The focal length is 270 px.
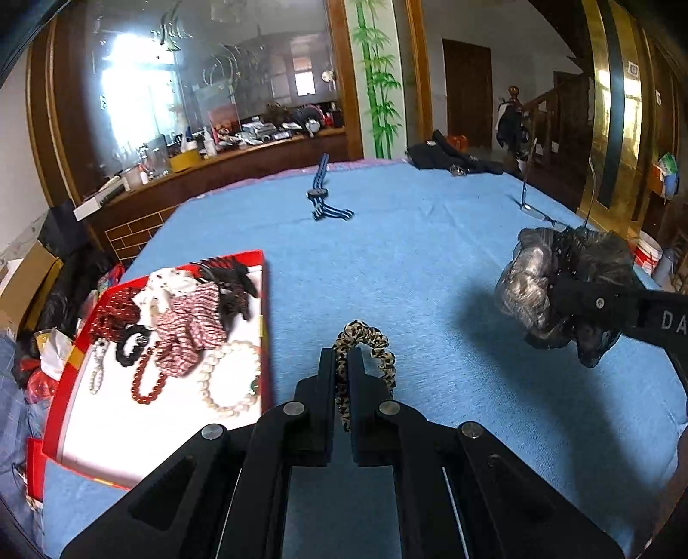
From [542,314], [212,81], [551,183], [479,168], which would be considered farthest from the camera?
[551,183]

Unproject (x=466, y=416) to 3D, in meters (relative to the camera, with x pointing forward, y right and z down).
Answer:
(0.158, 0.089, 0.092)

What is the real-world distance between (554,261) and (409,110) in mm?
944

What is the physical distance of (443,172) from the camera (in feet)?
1.876

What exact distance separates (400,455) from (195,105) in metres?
1.140

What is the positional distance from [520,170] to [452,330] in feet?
10.519

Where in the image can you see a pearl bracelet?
(229, 385)

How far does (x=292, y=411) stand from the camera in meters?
0.076

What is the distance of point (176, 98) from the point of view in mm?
681

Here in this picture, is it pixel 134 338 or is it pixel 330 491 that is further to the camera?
pixel 134 338

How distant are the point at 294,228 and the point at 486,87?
5.068 metres

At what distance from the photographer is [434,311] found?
0.240 m

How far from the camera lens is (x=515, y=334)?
203 mm

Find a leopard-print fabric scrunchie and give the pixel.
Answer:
(368,339)

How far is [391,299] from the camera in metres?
0.260

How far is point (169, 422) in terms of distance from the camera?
163 mm

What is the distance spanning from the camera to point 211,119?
0.759m

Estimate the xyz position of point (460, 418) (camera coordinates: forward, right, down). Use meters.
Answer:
(0.158, 0.084, 0.092)

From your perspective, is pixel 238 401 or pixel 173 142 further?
pixel 173 142

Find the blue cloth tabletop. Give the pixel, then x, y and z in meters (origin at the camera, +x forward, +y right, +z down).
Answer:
(412, 257), at (0.310, 0.085, -0.036)
